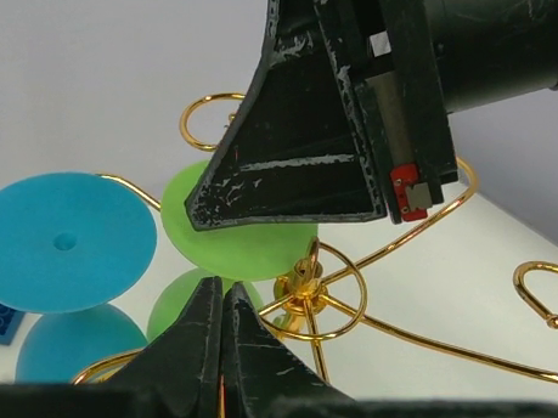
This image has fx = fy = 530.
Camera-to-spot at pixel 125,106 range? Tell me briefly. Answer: Estimated at 60.7 cm.
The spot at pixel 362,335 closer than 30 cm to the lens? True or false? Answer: False.
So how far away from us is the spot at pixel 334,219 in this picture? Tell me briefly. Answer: Estimated at 19.4 cm.
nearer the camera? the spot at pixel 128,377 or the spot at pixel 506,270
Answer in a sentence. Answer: The spot at pixel 128,377 is closest.
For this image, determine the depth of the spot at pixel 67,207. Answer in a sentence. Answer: It's 21.6 cm away.
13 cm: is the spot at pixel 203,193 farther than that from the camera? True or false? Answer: True.
